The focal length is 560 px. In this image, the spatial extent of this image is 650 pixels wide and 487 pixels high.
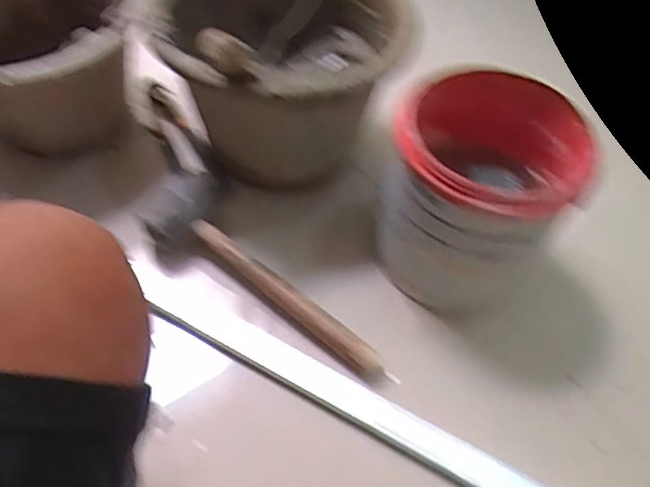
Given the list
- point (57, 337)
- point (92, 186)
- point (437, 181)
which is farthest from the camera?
point (92, 186)

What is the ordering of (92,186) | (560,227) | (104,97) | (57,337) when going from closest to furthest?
(57,337) < (560,227) < (104,97) < (92,186)

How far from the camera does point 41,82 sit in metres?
0.572

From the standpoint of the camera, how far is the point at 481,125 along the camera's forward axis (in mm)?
584

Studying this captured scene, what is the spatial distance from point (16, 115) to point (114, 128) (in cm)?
11.9

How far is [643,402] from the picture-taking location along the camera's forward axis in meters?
0.532

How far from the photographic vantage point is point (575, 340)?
0.566 meters

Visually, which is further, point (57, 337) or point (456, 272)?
point (456, 272)

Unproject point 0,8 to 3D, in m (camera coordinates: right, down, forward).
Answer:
(-0.399, -0.289, 0.685)

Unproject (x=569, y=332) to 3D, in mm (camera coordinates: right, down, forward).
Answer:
(249, 91, 569)

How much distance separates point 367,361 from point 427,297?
112 millimetres

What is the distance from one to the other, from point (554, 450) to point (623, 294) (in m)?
0.168

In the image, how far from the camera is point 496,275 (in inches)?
23.34

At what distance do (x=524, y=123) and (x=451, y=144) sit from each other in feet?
0.255

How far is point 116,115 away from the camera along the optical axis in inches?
27.07

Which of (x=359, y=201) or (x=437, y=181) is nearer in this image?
(x=437, y=181)

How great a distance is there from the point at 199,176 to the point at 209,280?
119 mm

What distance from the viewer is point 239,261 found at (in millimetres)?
582

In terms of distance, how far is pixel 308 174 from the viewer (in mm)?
673

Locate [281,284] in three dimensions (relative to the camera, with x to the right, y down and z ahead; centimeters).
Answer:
(-4.5, 4.3, 57.5)

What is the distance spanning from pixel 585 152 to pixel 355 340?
0.276 meters

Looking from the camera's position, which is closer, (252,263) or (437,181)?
(437,181)

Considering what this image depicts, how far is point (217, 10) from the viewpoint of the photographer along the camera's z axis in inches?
24.99
